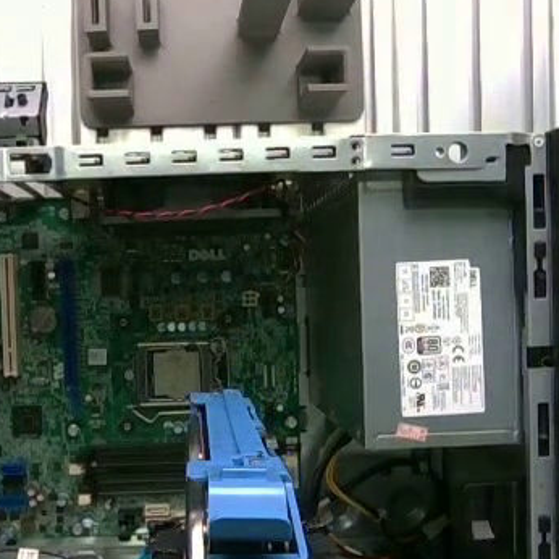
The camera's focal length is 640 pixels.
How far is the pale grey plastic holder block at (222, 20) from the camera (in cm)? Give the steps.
Physical size: about 20.6 cm
Edges: (76, 20), (359, 20)
Size in the image = 359 - 76 = 283 px
Distance = focal length * physical size / size in the image = 640 * 20.6 / 283 = 46.6 cm
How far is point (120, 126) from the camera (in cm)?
46.9
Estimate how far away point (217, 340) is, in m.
0.459
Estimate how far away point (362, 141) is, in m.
0.302
